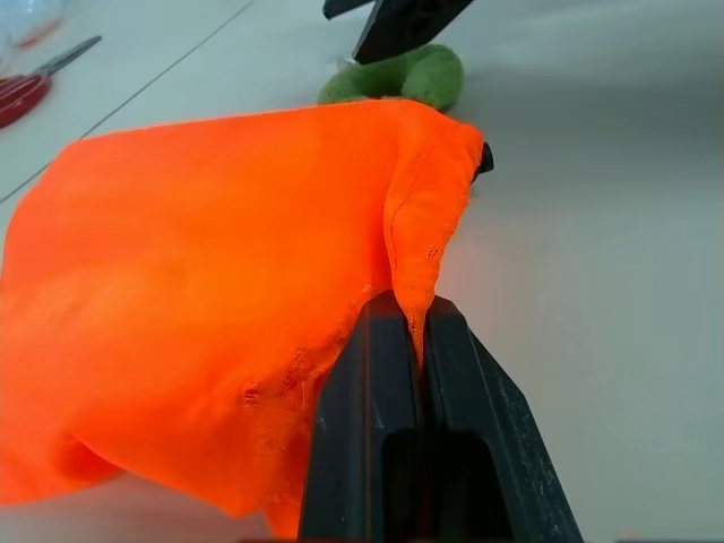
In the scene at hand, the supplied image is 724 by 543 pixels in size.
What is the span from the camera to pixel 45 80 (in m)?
0.342

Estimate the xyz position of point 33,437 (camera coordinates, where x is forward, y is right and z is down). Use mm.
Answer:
(105, -77, 38)

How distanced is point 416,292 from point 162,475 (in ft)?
0.208

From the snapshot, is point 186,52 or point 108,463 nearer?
point 108,463

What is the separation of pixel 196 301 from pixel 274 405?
4.1 cm

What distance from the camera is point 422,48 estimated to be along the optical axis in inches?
7.96

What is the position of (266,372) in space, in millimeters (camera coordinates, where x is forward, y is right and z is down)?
(92, -19, 20)

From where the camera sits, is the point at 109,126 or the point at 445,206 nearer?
the point at 445,206

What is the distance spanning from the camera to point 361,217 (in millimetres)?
117

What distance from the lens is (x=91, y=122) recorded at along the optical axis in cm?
28.4

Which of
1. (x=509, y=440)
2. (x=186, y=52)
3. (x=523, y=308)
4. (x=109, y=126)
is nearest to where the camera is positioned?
(x=509, y=440)

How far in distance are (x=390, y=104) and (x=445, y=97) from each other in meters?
0.064

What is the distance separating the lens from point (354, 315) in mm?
101

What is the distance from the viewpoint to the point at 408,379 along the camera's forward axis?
0.219 feet

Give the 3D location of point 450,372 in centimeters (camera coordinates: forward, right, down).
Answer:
(6.6, 1.3, 1.4)

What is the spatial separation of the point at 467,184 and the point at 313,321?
2.17 inches

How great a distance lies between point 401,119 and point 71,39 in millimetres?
450

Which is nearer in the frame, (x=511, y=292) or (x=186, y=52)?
(x=511, y=292)

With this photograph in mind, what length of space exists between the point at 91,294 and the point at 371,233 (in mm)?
83

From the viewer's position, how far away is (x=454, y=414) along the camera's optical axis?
0.200 ft

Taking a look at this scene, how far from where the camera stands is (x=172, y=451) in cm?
8.9

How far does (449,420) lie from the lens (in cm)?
6.0

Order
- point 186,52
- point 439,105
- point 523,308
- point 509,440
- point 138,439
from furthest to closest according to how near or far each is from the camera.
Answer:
point 186,52, point 439,105, point 523,308, point 138,439, point 509,440
